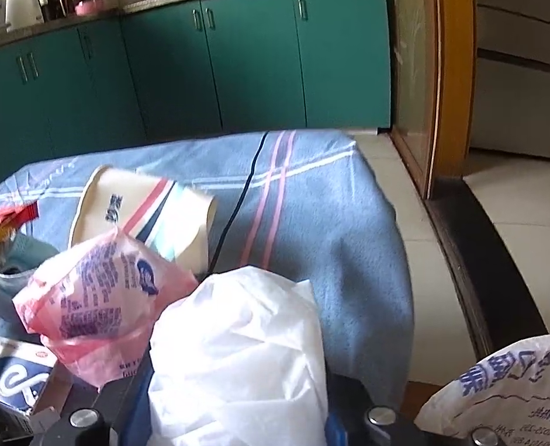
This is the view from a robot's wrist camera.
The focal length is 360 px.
Query: Along the viewing direction, how far away is pixel (356,250), in cm? Number only.
Result: 23.5
Query: Estimate the camera's range to pixel (171,312). I need it in cm. Number only.
Result: 10.4
Query: Say which is nearer to the lens: pixel (26,443) or pixel (187,97).
Result: pixel (26,443)
Query: what depth is pixel (484,145) at
I need it in cm. Number only.
Result: 150.7
Query: At what distance from the camera does pixel (141,434) appear, in cm? Number only.
Result: 7.4
